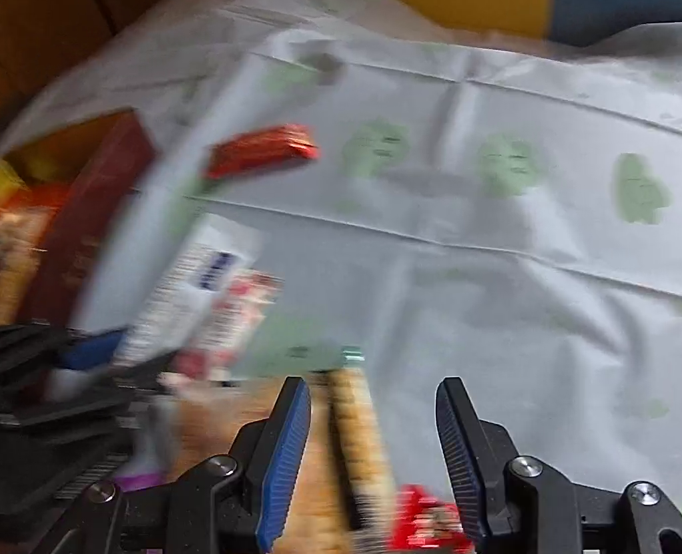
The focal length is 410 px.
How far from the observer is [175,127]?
0.331 metres

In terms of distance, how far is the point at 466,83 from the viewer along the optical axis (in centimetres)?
29.2

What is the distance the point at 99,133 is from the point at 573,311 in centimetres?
39.2

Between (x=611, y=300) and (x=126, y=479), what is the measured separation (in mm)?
265

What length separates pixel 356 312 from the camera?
0.682ft

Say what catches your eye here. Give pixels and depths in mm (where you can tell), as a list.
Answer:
- small red candy (428, 527): 134 mm
- clear cracker packet (313, 480)

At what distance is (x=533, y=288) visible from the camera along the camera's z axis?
19.6cm

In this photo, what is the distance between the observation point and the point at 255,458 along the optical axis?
0.079m

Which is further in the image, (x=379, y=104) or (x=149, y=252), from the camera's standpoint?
(x=379, y=104)

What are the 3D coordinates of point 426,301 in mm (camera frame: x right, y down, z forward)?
(43, 12, 204)

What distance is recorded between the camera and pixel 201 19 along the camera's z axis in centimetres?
48.2

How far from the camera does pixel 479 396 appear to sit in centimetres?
17.5

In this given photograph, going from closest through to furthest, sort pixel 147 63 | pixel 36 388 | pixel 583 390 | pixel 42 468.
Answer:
1. pixel 42 468
2. pixel 583 390
3. pixel 36 388
4. pixel 147 63

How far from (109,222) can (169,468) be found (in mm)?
190

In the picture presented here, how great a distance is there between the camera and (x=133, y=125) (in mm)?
281

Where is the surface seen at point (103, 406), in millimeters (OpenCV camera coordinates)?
(-101, 54, 146)

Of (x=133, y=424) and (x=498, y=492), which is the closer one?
(x=498, y=492)

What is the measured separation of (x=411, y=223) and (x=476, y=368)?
0.091 metres
